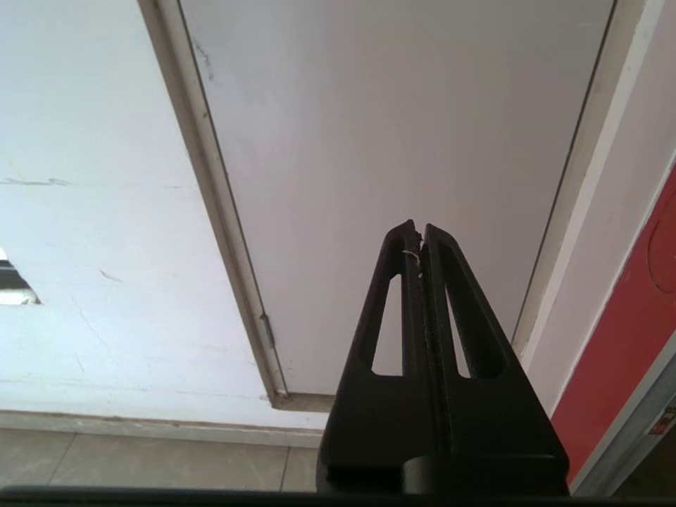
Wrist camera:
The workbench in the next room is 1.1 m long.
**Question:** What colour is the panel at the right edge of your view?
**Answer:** The panel at the right edge is red.

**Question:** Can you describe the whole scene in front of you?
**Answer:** I'm looking at a closed, pale door set in a frame, with a scuffed white wall to its left and a tiled floor at the bottom. My black gripper is in the foreground with its two fingers nearly together. There is a brightly coloured panel along the right edge of the view.

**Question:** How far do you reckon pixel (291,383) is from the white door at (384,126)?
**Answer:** 669mm

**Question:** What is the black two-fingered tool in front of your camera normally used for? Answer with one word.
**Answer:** Gripping

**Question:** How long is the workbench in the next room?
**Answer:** The workbench in the next room is 1.1 m long.

